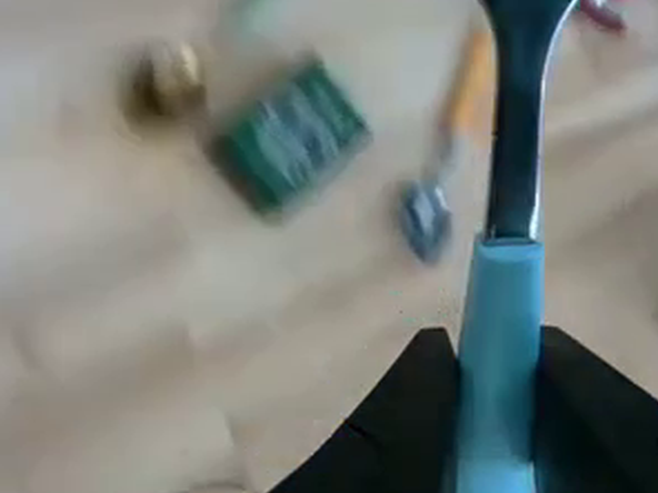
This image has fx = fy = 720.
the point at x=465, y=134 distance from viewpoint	50.2 cm
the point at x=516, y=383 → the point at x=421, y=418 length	2.4 cm
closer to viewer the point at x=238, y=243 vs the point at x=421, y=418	The point at x=421, y=418
